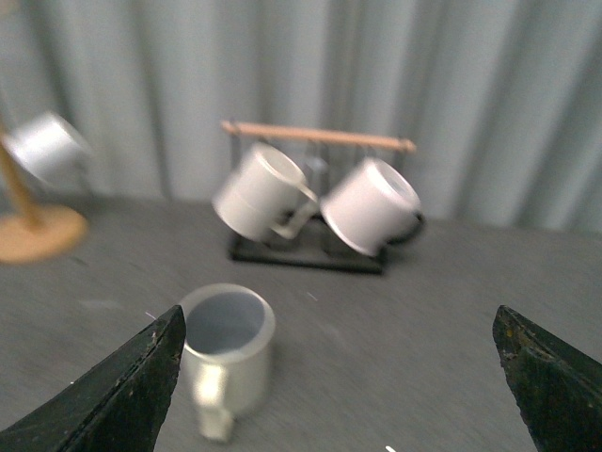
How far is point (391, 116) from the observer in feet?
1.909

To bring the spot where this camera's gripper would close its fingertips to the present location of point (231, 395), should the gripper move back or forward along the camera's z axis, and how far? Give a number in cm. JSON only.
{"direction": "forward", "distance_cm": 23.0}

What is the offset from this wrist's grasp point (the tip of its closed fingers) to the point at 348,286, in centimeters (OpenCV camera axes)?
(5.6, 5.4, 41.1)

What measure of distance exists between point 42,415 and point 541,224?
79.0 centimetres

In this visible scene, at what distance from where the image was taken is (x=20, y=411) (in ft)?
1.120

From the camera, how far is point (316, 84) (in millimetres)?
554

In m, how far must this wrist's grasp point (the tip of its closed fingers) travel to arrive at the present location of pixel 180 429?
0.313

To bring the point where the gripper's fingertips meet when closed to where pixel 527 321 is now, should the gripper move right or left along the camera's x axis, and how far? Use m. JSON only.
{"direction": "right", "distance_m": 0.046}

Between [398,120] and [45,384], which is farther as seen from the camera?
[398,120]

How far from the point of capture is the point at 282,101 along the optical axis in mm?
589

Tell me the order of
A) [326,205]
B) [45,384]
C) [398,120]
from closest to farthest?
1. [45,384]
2. [326,205]
3. [398,120]

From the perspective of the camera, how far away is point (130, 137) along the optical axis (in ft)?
1.979

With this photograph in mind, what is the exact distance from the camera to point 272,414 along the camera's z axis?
357mm

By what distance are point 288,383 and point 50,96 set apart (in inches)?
21.74

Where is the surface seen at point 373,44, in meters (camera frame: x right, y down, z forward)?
(0.107, -0.275, 0.551)

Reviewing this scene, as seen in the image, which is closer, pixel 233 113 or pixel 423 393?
pixel 423 393

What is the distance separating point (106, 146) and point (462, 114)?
0.575 meters

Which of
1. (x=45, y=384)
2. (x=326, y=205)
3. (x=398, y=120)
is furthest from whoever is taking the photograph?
(x=398, y=120)

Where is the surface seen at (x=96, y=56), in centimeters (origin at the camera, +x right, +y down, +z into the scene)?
(-28.7, -24.3, 51.8)

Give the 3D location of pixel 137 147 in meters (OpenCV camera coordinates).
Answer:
(-0.270, -0.137, 0.615)

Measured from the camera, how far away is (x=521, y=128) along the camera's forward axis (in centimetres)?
60.1

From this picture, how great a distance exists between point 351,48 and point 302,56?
80 millimetres

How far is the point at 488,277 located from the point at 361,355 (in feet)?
0.839

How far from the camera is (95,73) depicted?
53.3 cm

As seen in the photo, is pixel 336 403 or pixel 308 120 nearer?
pixel 336 403

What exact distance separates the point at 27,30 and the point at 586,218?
0.941 meters

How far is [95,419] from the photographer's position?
0.205 ft
